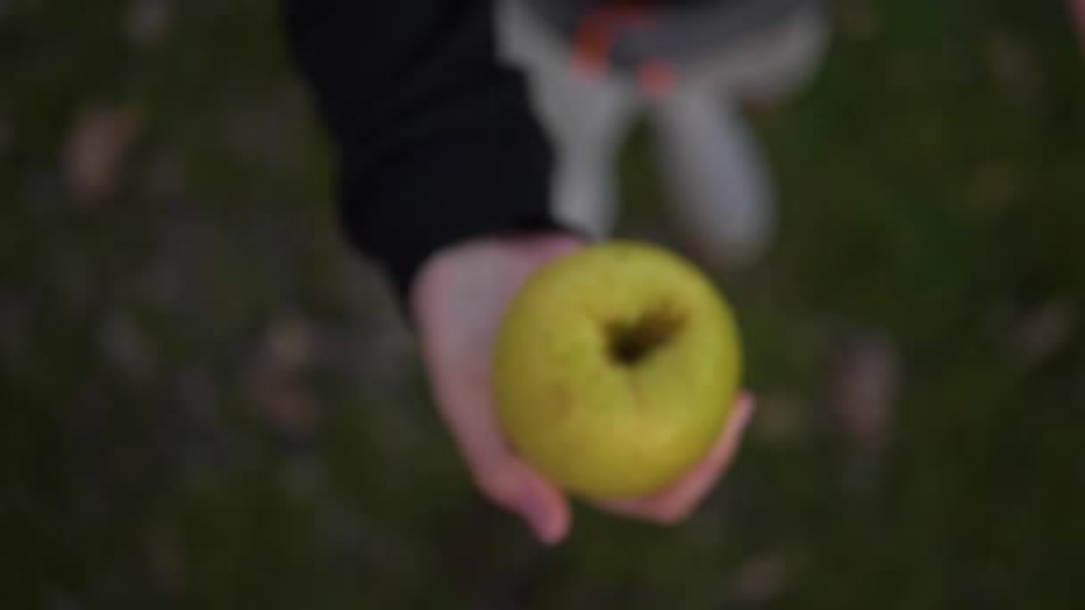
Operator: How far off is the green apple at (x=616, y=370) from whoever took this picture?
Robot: approx. 51.0 cm
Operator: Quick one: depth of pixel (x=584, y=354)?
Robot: approx. 50.8 cm
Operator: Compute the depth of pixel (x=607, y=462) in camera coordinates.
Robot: approx. 52.1 cm
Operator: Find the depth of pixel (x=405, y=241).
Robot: approx. 57.1 cm
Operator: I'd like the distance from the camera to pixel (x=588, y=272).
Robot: approx. 51.9 cm
